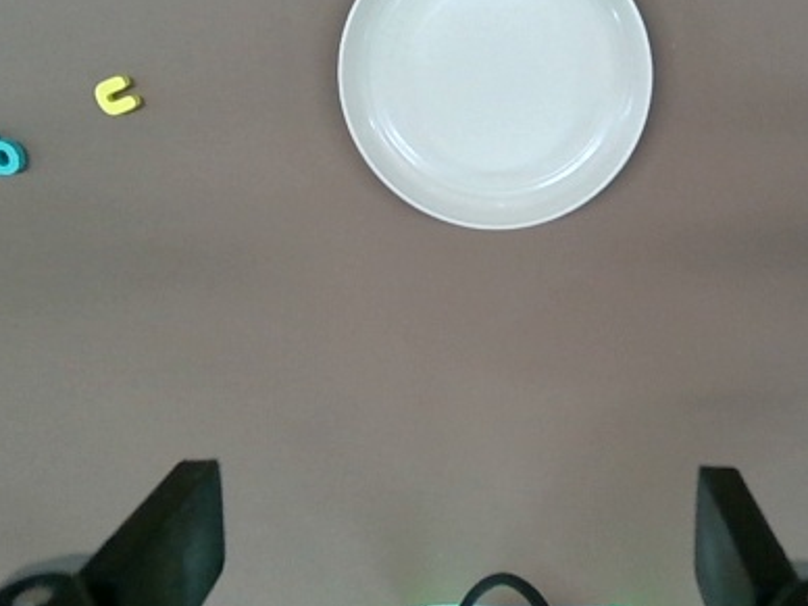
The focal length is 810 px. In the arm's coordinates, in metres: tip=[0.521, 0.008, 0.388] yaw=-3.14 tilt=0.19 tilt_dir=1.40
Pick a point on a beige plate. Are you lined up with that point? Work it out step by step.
Beige plate: at (496, 76)
Where the gripper would land: (515, 106)
Gap right in the picture ~ -0.013 m
Gap up in the picture ~ 0.020 m
Picture right, in the arm's axes = (cos(yaw), sin(yaw)) = (cos(-3.14), sin(-3.14)) = (-1.000, -0.002)
Picture up, in the arm's axes = (-sin(yaw), cos(yaw)) = (0.002, -1.000)
Move = gap right * picture right + gap up * picture up = -0.013 * (-1.000, -0.002) + 0.020 * (0.002, -1.000) = (0.013, -0.020) m
Goal = tip + move = (0.521, 0.008) + (0.013, -0.020) = (0.534, -0.012) m
Length of the move = sqrt(0.013**2 + (-0.020)**2) = 0.024 m
Lined up (within 0.02 m)? 0.024 >= 0.02, so no
